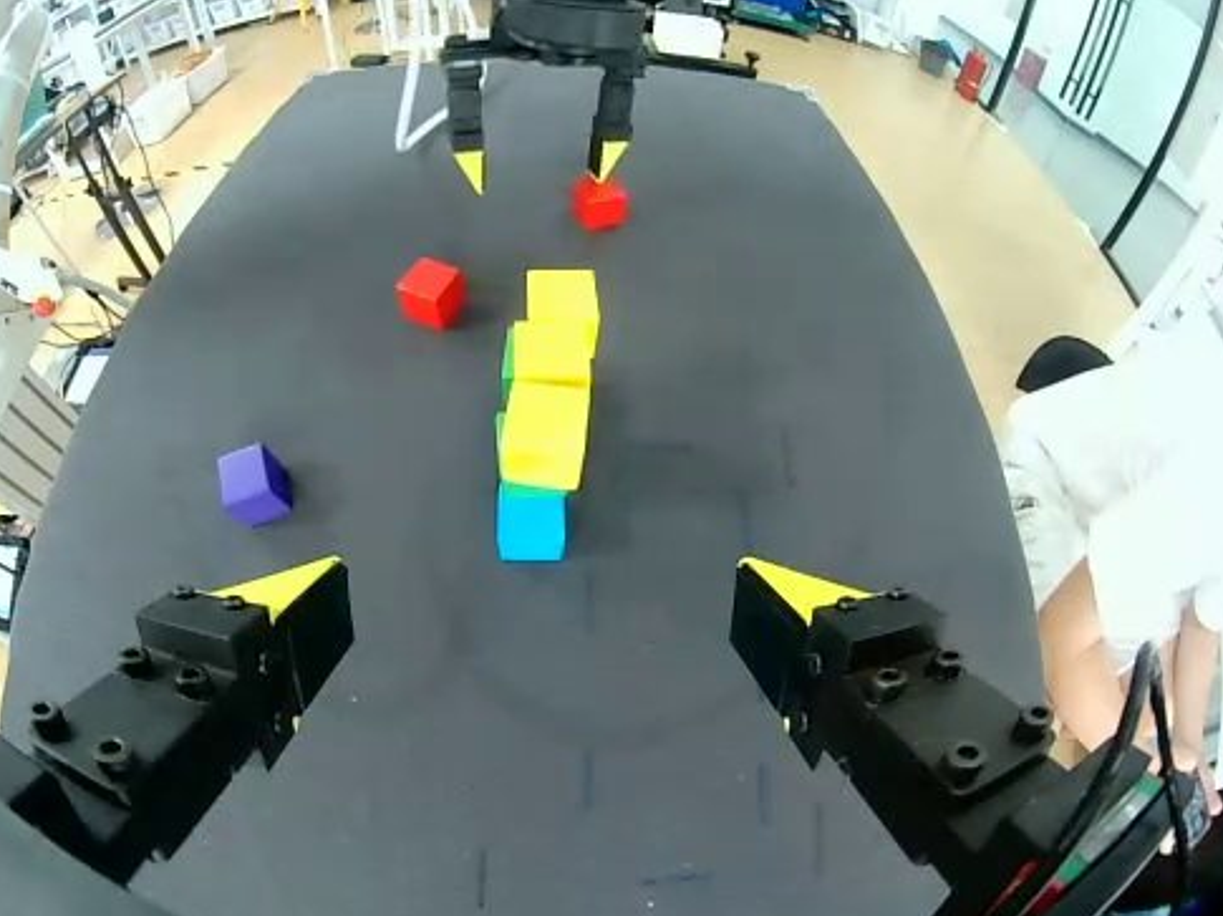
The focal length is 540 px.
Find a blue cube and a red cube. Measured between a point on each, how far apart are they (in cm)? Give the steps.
Blue cube: pixel (530, 518), depth ~ 23.4 cm
Red cube: pixel (434, 286), depth ~ 31.6 cm
Gap in the image plane ~ 13.5 cm
Depth gap = 31.6 - 23.4 = 8.2 cm
Distance = sqrt(gap in the image plane**2 + depth gap**2) = sqrt(13.5**2 + 8.2**2) = 15.8 cm
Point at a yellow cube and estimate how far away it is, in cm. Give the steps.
Location: (548, 417)
Opposite edges: (537, 484), (550, 384)
Apparent span = sqrt((550 - 537)**2 + (484 - 384)**2) = 101 px
Actual span ~ 3.8 cm
Depth = focal length * actual span / apparent span = 540 * 3.8 / 101 = 20.3 cm
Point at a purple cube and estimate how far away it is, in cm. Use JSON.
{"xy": [255, 493], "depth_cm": 23.2}
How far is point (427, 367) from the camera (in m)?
0.32
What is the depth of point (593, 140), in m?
0.36
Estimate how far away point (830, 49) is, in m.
2.96
